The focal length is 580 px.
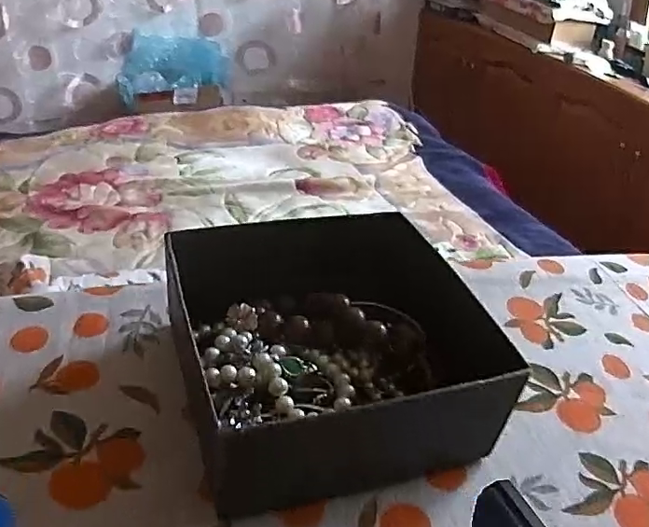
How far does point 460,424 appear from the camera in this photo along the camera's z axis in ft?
0.711

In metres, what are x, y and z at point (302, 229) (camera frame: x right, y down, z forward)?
(-0.011, -0.017, 0.291)

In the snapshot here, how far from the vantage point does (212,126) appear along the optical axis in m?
1.307

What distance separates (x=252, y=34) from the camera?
195.1 centimetres

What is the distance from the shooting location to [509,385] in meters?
0.214

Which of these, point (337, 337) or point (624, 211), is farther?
point (624, 211)

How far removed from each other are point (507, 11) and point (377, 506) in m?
1.859

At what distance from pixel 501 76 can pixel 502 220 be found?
91.6 cm

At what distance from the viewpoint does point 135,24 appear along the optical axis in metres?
1.804

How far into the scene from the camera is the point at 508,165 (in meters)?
1.828

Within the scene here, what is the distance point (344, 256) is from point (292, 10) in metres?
1.878

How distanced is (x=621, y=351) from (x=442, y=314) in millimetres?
145

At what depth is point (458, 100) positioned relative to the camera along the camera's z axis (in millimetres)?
2022

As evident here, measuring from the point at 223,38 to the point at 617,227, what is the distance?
1433 millimetres

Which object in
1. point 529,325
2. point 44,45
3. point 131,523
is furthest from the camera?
point 44,45

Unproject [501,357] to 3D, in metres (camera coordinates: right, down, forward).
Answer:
(0.075, 0.038, 0.231)

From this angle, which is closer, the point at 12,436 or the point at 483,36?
the point at 12,436

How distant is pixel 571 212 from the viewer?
62.73 inches

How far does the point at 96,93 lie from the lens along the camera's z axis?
1850mm

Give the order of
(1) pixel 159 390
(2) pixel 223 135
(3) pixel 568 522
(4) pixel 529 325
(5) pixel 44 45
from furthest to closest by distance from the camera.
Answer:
(5) pixel 44 45
(2) pixel 223 135
(4) pixel 529 325
(1) pixel 159 390
(3) pixel 568 522

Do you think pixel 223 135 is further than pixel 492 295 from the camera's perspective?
Yes

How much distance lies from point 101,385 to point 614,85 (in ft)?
5.057

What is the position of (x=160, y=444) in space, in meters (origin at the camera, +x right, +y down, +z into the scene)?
(-0.070, 0.077, 0.231)
